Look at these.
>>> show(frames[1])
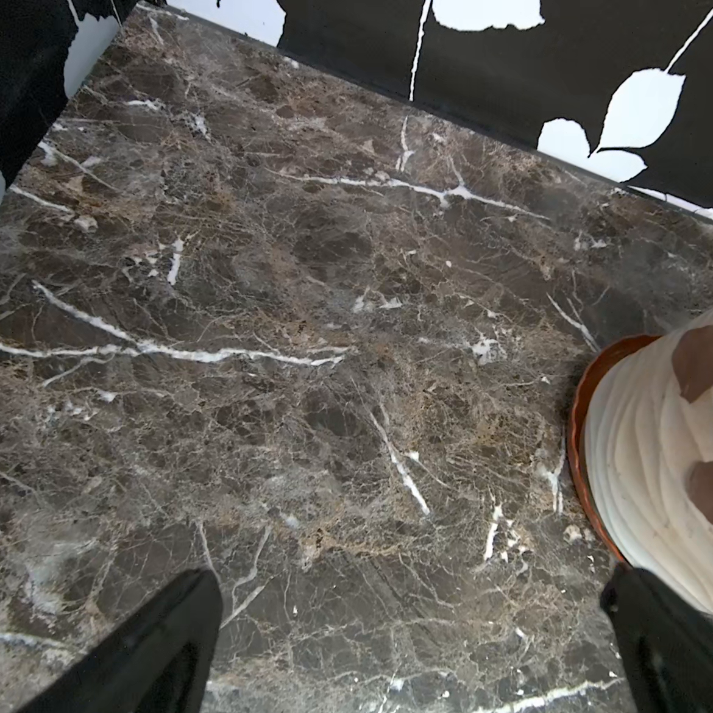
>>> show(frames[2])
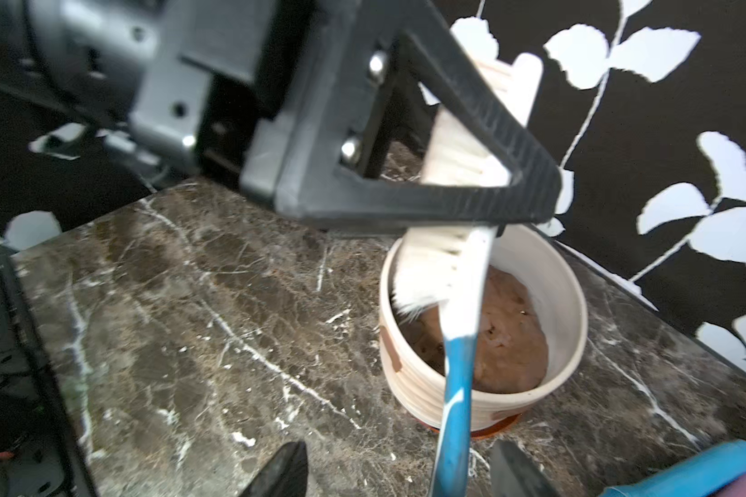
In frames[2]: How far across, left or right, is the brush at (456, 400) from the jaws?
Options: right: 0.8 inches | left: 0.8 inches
right: 0.8 inches
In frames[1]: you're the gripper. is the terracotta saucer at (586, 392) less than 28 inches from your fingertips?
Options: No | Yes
Yes
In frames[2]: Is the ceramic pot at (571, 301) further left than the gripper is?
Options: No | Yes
No
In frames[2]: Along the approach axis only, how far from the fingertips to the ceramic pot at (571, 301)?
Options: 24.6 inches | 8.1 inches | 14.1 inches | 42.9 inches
8.1 inches
